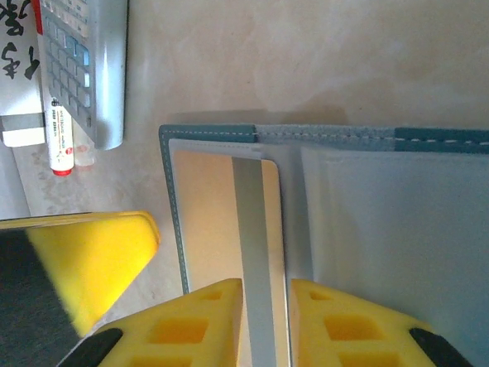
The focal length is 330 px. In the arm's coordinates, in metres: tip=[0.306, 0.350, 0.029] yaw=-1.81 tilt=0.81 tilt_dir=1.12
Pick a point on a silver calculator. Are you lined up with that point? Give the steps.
Silver calculator: at (83, 2)
Spot straight below the gripper: (291, 279)
Offset right in the picture ≈ -0.108 m
Offset up in the picture ≈ 0.090 m
Picture right, in the arm's axes = (cos(yaw), sin(yaw)) = (cos(-1.81), sin(-1.81)) = (-0.237, -0.972)
Picture up, in the arm's axes = (-sin(yaw), cos(yaw)) = (0.972, -0.237)
Move = offset right × picture right + offset up × picture up = -0.108 × (-0.237, -0.972) + 0.090 × (0.972, -0.237) = (0.113, 0.084) m
New position = tip + move = (0.306, 0.350) + (0.113, 0.084) = (0.419, 0.434) m
Distance to move = √(0.113² + 0.084²) = 0.141 m
Lined up (within 0.02 m)? 0.141 ≥ 0.02, so no
